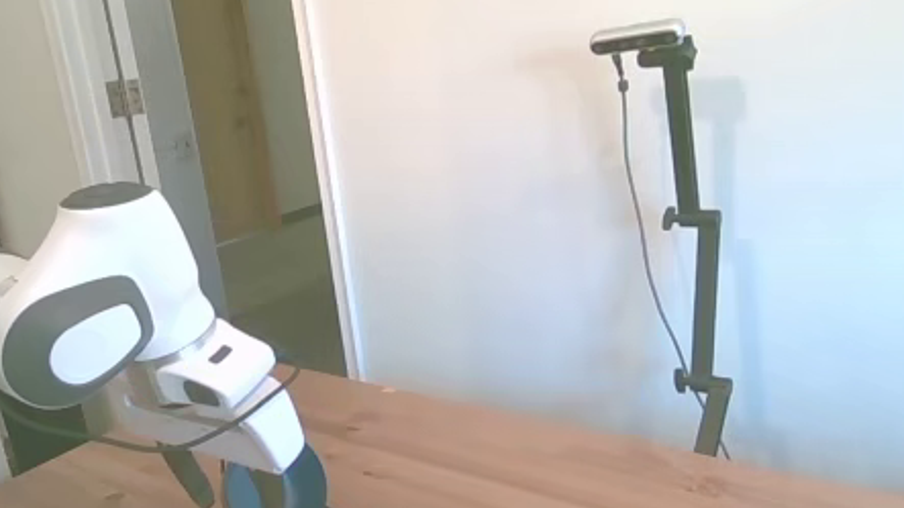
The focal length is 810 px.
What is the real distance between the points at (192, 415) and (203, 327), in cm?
9.1
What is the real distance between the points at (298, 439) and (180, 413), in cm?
11.0
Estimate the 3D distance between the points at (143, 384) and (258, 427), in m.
0.100
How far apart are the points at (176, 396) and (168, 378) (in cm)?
1.9
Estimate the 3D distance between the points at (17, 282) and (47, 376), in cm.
7.2
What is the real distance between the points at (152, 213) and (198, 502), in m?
0.323
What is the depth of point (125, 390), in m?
0.723
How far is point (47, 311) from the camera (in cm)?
54.1
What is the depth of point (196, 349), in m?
0.643
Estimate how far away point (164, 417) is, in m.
0.712
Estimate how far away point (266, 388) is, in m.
0.652
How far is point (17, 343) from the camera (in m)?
0.534
